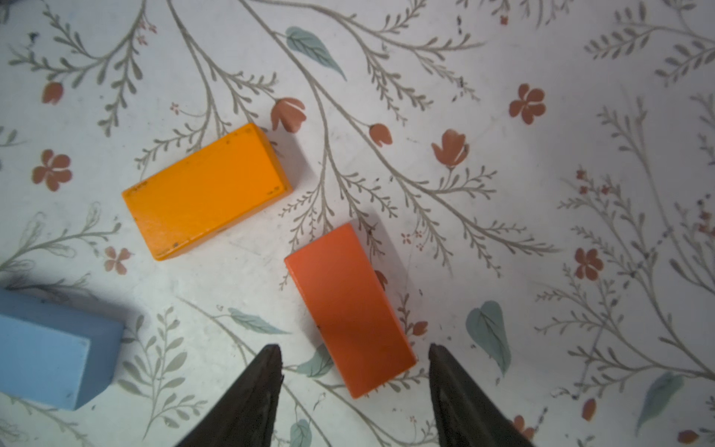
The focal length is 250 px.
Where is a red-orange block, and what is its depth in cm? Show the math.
Position in the image: (331, 270)
Edge pixels: (318, 327), (384, 294)
Span in the image = √((384 − 318)² + (327 − 294)²) = 74 px
Actual span ≈ 2.9 cm
Distance from the camera = focal length × actual span / span in the image = 250 × 2.9 / 74 = 9.8 cm
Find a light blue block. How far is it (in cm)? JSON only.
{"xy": [80, 346], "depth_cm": 9.7}
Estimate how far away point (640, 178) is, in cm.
11.6
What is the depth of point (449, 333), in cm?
11.5
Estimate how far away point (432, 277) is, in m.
0.114
